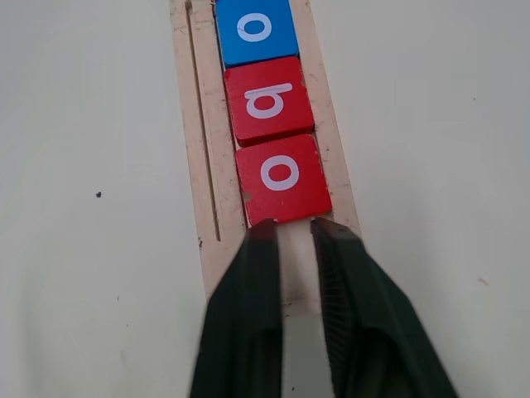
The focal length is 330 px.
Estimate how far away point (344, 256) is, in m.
0.074
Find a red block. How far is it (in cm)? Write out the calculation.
Pixel: (269, 105)
Endpoints: (229, 109), (306, 92)
Span in the image = sqrt((306 - 229)^2 + (109 - 92)^2) = 79 px
Actual span ≈ 3.2 cm
Distance = focal length * actual span / span in the image = 330 * 3.2 / 79 = 13.4 cm
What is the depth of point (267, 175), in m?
0.125
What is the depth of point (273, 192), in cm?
12.3
